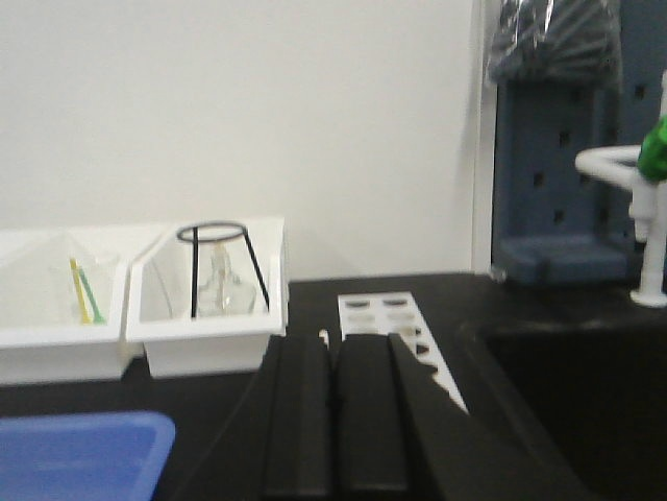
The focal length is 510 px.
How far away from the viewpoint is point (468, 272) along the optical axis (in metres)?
0.823

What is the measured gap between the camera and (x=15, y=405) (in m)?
0.516

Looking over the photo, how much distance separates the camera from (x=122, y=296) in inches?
21.23

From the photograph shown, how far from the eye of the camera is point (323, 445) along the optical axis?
78 millimetres

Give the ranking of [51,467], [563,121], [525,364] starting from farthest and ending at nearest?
[563,121] > [525,364] > [51,467]

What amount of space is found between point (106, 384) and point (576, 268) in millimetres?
607

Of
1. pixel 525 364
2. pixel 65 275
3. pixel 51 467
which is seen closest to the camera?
pixel 51 467

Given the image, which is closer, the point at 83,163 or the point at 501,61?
the point at 501,61

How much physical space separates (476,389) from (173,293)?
1.274 feet

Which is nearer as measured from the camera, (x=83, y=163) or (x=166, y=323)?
(x=166, y=323)

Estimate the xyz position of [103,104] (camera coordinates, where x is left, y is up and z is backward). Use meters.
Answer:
(0.339, 0.193, -0.745)

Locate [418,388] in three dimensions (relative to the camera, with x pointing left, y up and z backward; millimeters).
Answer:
(-14, -26, -92)

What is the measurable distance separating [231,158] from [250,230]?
12.3cm

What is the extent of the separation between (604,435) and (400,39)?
0.593m

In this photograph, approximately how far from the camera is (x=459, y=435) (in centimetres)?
7.8

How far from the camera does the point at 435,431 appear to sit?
7.9cm

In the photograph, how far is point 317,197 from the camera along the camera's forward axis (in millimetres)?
798

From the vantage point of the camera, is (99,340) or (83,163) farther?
(83,163)

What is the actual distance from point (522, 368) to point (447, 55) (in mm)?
444

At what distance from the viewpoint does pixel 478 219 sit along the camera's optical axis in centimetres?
80.9

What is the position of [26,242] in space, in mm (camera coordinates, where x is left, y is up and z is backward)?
(438, -4, -726)

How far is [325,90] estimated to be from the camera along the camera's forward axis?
757mm

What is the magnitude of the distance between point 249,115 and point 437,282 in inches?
14.78
